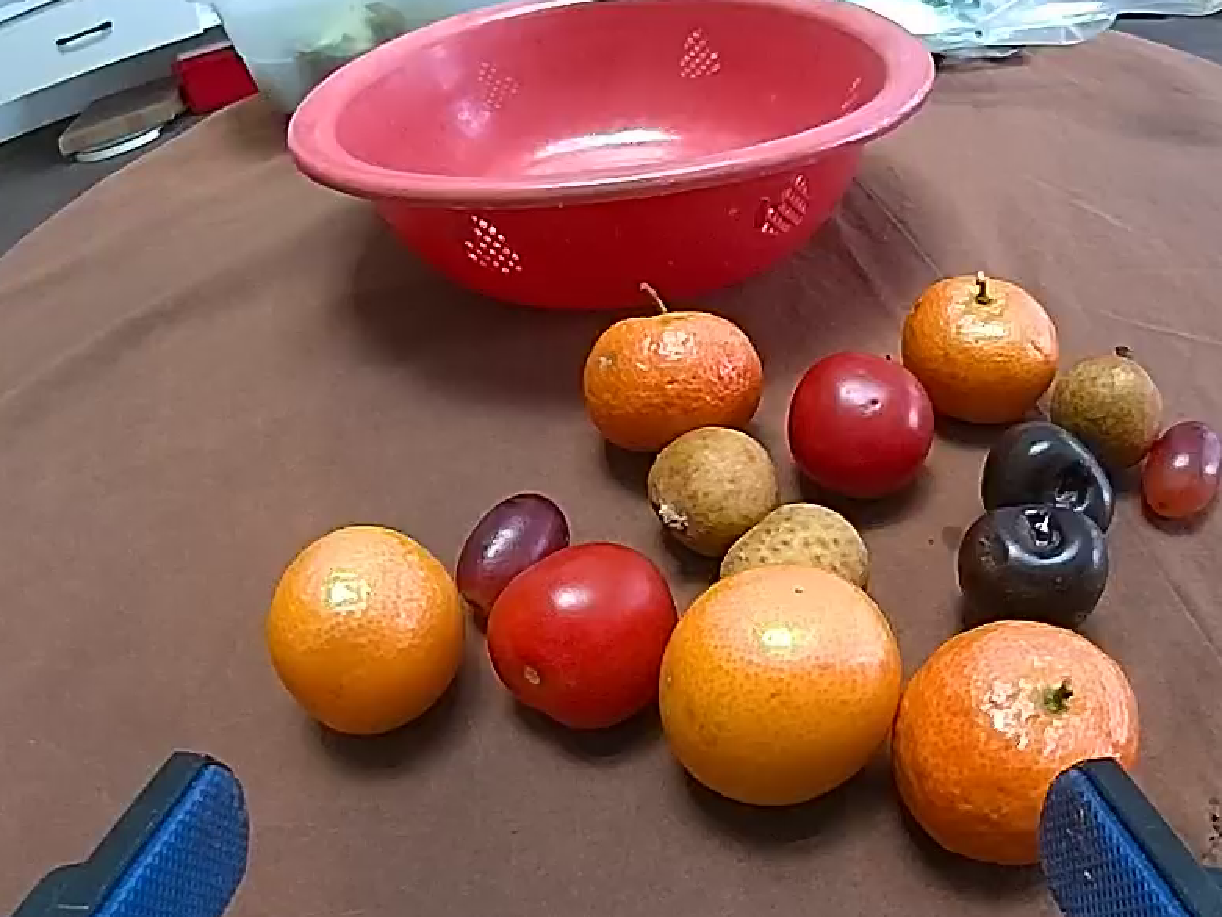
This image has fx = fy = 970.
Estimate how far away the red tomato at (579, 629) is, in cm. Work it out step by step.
True size ≈ 3.2 cm
Edge pixels: (553, 719), (604, 543)
Apparent size = √((604 - 553)² + (719 - 543)²) = 183 px
Distance = focal length × true size / apparent size = 970 × 3.2 / 183 = 17.0 cm
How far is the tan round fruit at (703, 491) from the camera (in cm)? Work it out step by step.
True size ≈ 2.5 cm
Edge pixels: (664, 525), (760, 444)
Apparent size = √((760 - 664)² + (525 - 444)²) = 126 px
Distance = focal length × true size / apparent size = 970 × 2.5 / 126 = 19.2 cm
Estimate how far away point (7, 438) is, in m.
0.265
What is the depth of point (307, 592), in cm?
15.9
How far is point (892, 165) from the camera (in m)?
0.332
